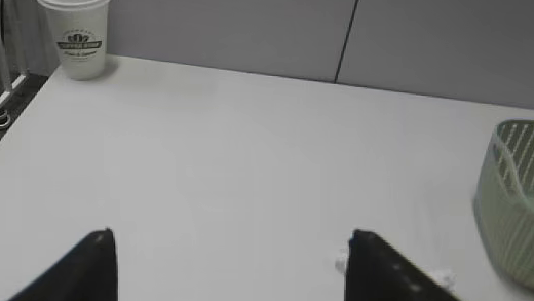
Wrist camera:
how far left-right is the basket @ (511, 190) relative to the hand
I need it in centimeters. Format: JSON Positive means right.
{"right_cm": 26.4}
After going 23 cm forward, am I still short of the basket? Format: JSON
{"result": true}
